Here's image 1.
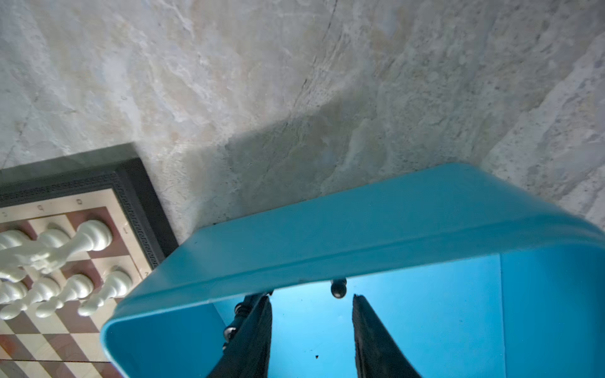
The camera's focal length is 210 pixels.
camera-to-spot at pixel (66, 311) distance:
6.3 in
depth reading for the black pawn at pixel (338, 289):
4.2 in
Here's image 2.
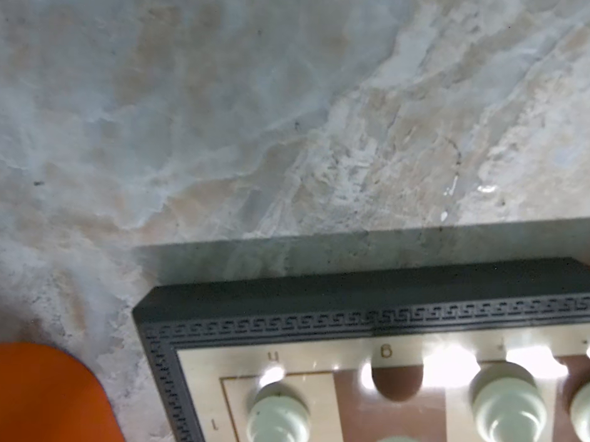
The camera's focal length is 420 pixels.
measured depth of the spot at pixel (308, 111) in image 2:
4.3 in
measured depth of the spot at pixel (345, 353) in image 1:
6.1 in
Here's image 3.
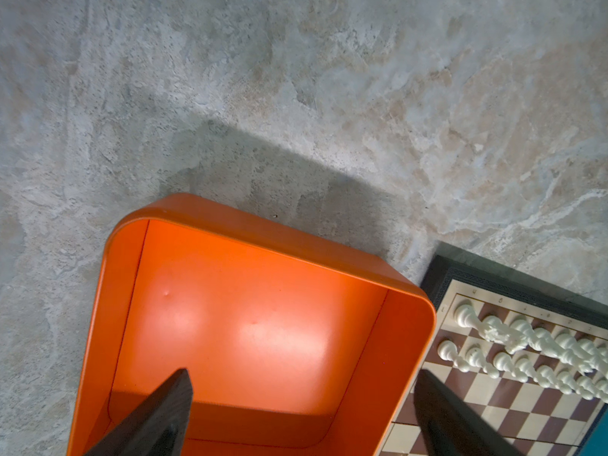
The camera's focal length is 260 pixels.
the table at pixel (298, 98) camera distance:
6.6 in
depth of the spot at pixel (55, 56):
5.5 in
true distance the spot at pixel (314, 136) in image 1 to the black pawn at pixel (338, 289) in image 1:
2.9 in
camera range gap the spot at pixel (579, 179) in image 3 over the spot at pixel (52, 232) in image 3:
2.7 in
